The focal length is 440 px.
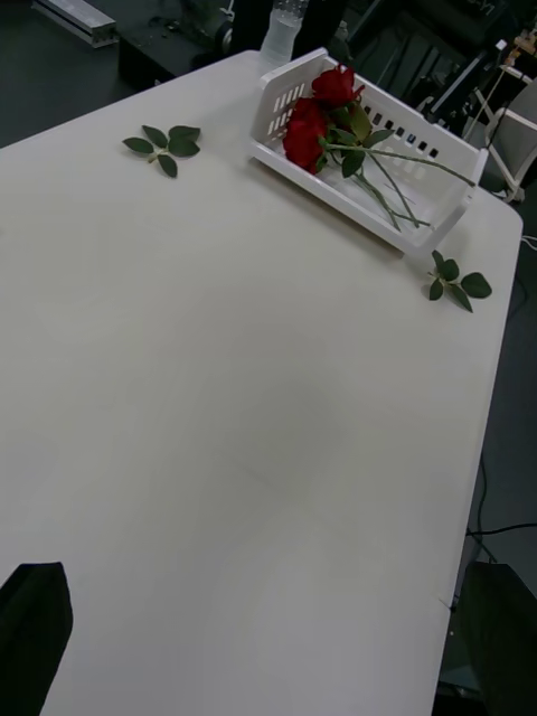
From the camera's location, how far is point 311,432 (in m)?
0.479

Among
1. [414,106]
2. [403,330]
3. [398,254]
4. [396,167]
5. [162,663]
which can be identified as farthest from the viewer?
[414,106]

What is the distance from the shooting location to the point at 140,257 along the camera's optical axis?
0.539 m

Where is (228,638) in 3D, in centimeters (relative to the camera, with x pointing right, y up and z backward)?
(-3.0, -22.4, -34.8)

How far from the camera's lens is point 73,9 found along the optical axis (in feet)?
7.072

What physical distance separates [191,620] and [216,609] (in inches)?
0.84

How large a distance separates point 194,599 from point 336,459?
0.648 ft

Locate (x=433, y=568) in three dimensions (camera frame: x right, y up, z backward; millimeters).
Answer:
(168, -212, -437)

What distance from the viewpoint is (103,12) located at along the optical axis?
2.383m

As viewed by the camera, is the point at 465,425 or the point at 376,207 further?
the point at 376,207

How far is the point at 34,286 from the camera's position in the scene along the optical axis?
46.8 centimetres

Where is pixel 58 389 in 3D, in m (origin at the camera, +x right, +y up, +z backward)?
(-0.197, -0.030, -0.415)

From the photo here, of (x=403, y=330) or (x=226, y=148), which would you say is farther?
(x=226, y=148)

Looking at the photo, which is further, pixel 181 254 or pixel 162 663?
pixel 181 254

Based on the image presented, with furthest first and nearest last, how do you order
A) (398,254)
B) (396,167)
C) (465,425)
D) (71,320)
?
(396,167)
(398,254)
(465,425)
(71,320)

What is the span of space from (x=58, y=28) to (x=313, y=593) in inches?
110.89

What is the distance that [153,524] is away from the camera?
37.7cm

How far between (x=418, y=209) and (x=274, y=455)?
1.929ft

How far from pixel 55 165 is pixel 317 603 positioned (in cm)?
60.9

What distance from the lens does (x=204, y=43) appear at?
7.030 ft

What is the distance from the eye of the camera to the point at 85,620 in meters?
0.324

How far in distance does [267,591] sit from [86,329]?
31.1 cm

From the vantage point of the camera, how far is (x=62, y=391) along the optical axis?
415 mm
